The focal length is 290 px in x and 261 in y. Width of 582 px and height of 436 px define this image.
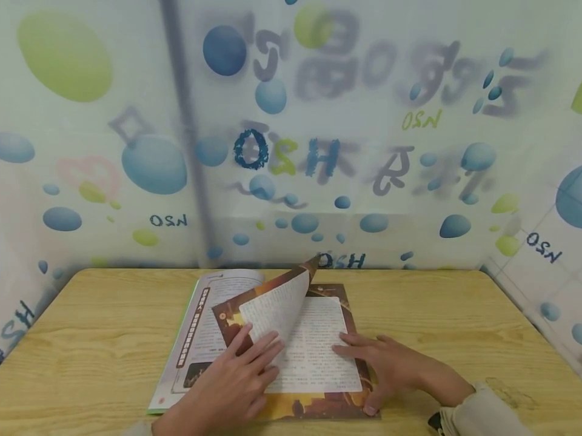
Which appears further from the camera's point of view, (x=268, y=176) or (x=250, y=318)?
(x=268, y=176)

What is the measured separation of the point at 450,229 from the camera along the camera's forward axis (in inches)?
25.48

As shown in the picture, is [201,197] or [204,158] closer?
[204,158]

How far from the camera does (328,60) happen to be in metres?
0.443

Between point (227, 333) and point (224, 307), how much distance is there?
4.2cm

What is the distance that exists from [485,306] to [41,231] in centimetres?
94.7

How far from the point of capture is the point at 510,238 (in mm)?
662

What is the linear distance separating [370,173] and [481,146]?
20.5cm

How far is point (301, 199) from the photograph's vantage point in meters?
0.585

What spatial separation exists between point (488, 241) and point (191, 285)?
0.675 metres

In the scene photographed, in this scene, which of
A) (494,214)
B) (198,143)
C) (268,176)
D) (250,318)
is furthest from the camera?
(494,214)

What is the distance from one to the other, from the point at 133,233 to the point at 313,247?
40.6cm

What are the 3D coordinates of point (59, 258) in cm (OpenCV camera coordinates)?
(-50.6, 9.8, 60.9)

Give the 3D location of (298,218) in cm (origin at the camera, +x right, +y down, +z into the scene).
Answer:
(1.6, 0.1, 61.5)

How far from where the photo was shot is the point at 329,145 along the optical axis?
51.2 centimetres

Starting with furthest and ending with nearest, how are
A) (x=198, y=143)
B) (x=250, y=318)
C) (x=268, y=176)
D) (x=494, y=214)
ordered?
(x=494, y=214)
(x=268, y=176)
(x=198, y=143)
(x=250, y=318)

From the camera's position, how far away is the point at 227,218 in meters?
0.634

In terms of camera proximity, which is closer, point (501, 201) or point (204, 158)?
point (204, 158)

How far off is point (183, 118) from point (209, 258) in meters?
0.367

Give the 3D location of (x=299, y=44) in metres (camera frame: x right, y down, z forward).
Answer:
(0.012, -0.292, 0.435)

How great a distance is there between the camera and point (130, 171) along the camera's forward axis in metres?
0.529

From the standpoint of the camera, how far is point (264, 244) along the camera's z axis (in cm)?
67.0

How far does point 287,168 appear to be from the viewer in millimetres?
545
